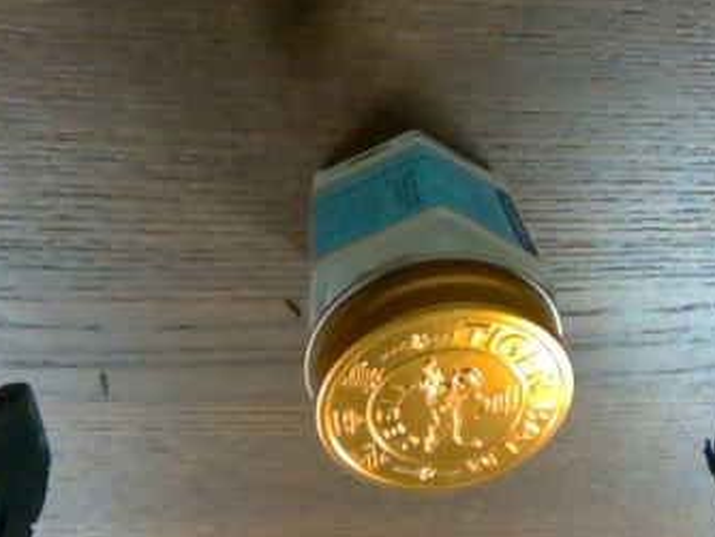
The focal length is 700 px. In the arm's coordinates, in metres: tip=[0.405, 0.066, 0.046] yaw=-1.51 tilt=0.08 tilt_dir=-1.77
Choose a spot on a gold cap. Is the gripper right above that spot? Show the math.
Gold cap: at (444, 392)
Going straight down, the gripper lands at: (378, 400)
Error right in the image ≈ 0.009 m
Error up in the image ≈ 0.001 m
Image right, in the arm's axes = (cos(yaw), sin(yaw)) = (cos(-1.51), sin(-1.51)) = (0.061, -0.998)
Image up, in the arm's axes = (-sin(yaw), cos(yaw)) = (0.998, 0.061)
Move = error right × image right + error up × image up = 0.009 × (0.061, -0.998) + 0.001 × (0.998, 0.061) = (0.002, -0.009) m
New position = tip + move = (0.405, 0.066) + (0.002, -0.009) = (0.407, 0.057) m
Distance to move = √(0.002² + (-0.009)²) = 0.009 m
Lined up (within 0.02 m)? 0.009 < 0.02, so yes
